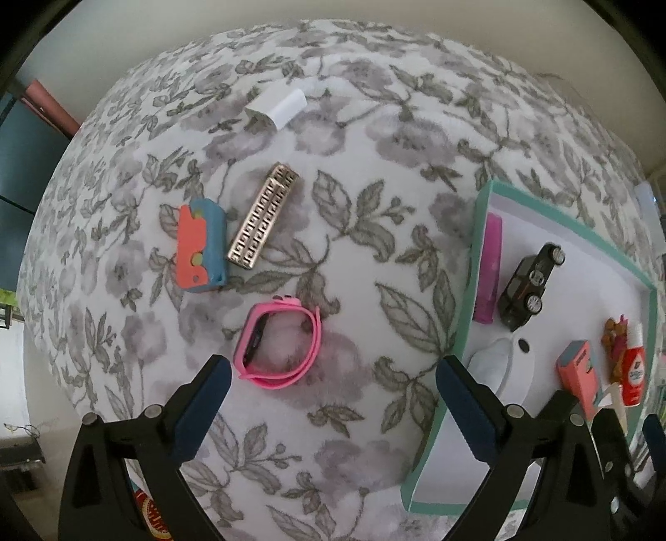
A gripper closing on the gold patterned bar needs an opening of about 2.1 cm.
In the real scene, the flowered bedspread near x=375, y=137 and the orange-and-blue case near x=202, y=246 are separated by 16.5 cm, point to point.
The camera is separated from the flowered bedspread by 19.1 cm.
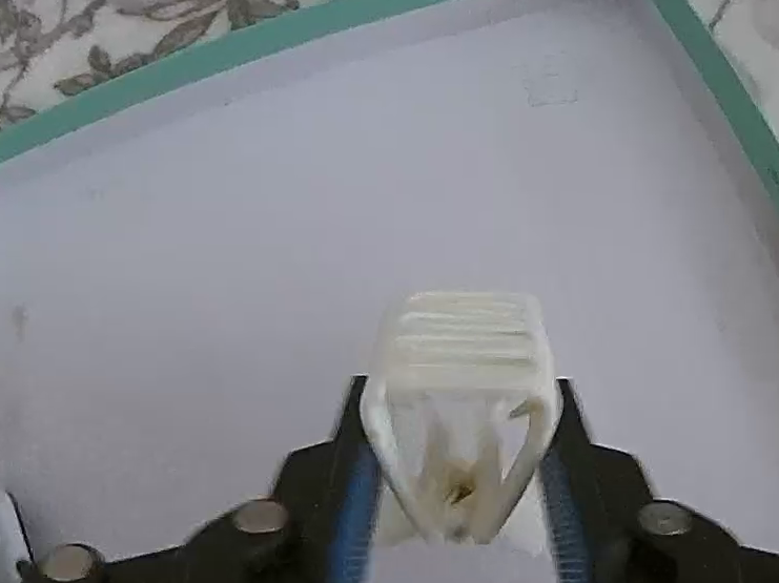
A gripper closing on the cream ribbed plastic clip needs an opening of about 2.9 cm.
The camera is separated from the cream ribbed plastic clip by 10.0 cm.
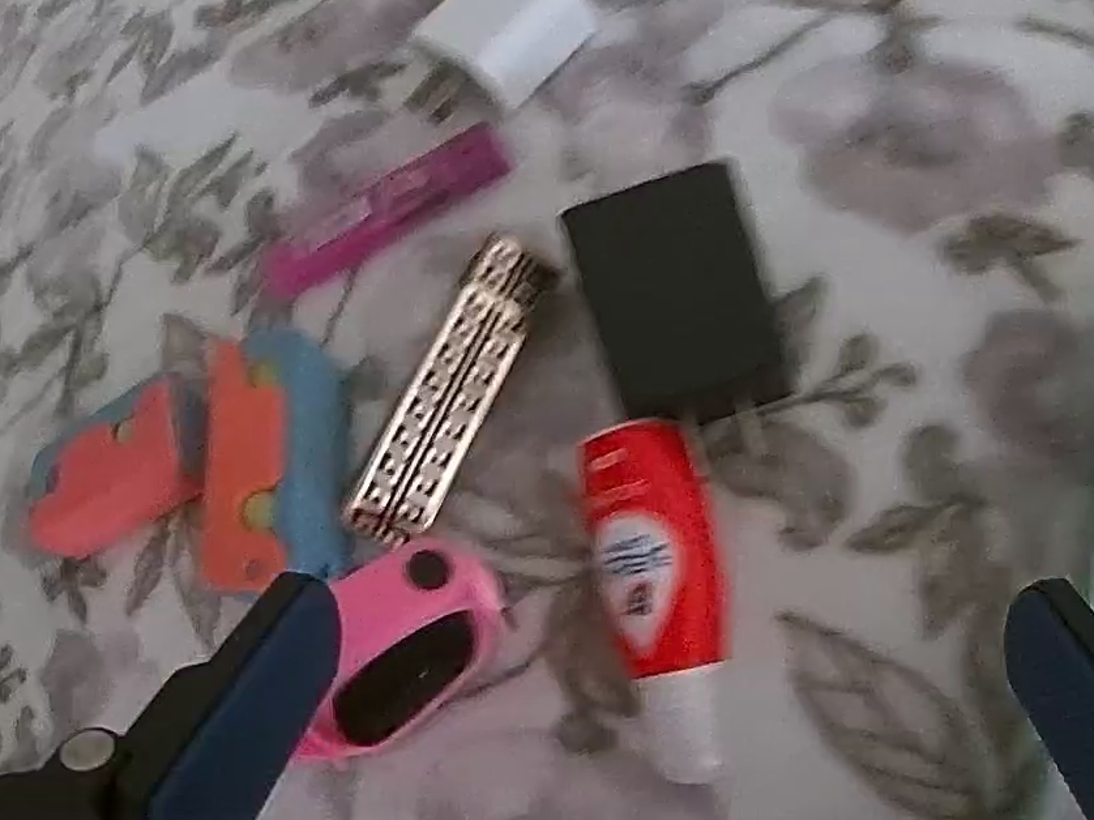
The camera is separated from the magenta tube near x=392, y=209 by 22.1 cm.
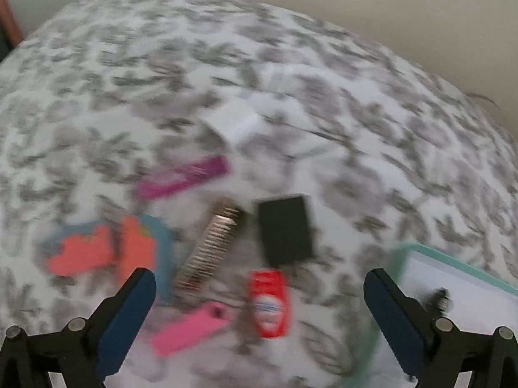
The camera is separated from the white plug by 22.7 cm.
